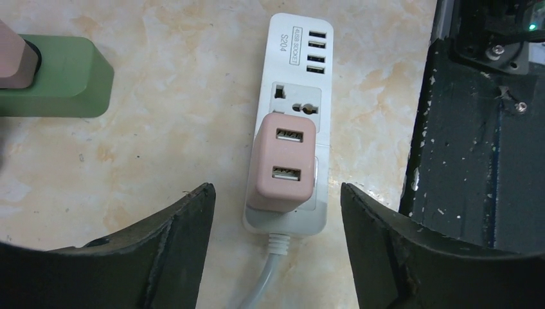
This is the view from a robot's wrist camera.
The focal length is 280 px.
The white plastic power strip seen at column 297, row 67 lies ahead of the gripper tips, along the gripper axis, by 8.9 centimeters.
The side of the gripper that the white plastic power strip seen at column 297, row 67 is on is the right.
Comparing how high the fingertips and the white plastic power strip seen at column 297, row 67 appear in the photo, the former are lower.
